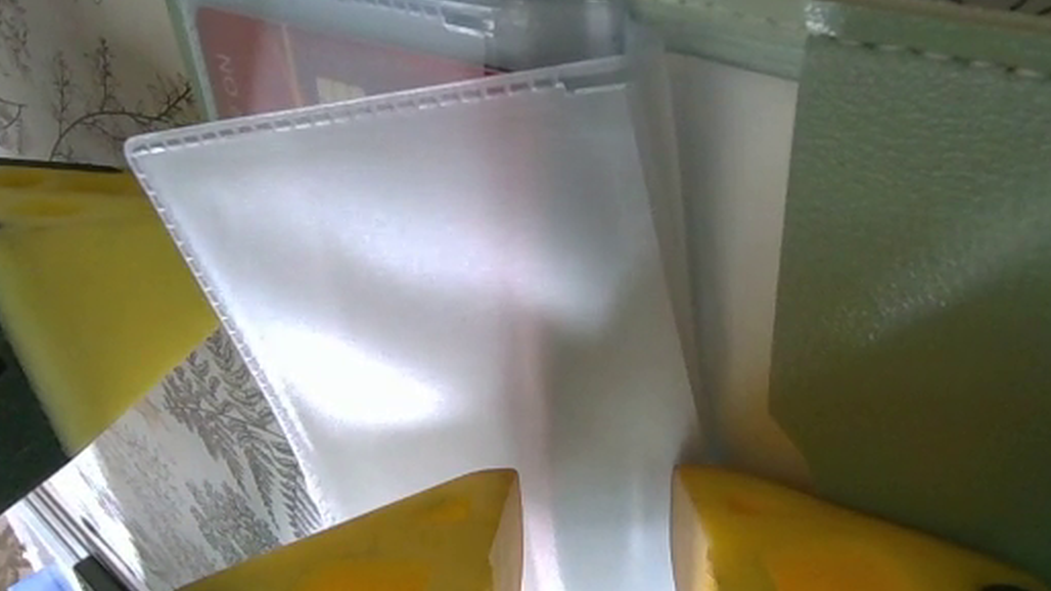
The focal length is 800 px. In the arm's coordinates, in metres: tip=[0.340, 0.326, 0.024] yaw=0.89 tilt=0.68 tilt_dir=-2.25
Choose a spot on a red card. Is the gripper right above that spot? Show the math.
Red card: at (317, 50)
Spot straight below the gripper: (610, 494)
Gap right in the image ≈ -0.037 m
Gap up in the image ≈ 0.050 m
Image right, in the arm's axes = (cos(yaw), sin(yaw)) = (cos(0.89), sin(0.89)) = (0.629, 0.777)
Image up, in the arm's axes = (-sin(yaw), cos(yaw)) = (-0.777, 0.629)
Move = gap right × image right + gap up × image up = -0.037 × (0.629, 0.777) + 0.050 × (-0.777, 0.629) = (-0.062, 0.003) m
Goal = tip + move = (0.340, 0.326) + (-0.062, 0.003) = (0.278, 0.329) m
Length of the move = √((-0.062)² + 0.003²) = 0.062 m
Lined up (within 0.02 m)? 0.062 ≥ 0.02, so no
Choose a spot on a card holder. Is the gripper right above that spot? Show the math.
Card holder: at (992, 326)
Spot straight below the gripper: (610, 494)
Gap right in the image ≈ 0.034 m
Gap up in the image ≈ 0.037 m
Image right, in the arm's axes = (cos(yaw), sin(yaw)) = (cos(0.89), sin(0.89)) = (0.629, 0.777)
Image up, in the arm's axes = (-sin(yaw), cos(yaw)) = (-0.777, 0.629)
Move = gap right × image right + gap up × image up = 0.034 × (0.629, 0.777) + 0.037 × (-0.777, 0.629) = (-0.007, 0.050) m
Goal = tip + move = (0.340, 0.326) + (-0.007, 0.050) = (0.333, 0.376) m
Length of the move = √((-0.007)² + 0.050²) = 0.050 m
Lined up (within 0.02 m)? 0.050 ≥ 0.02, so no
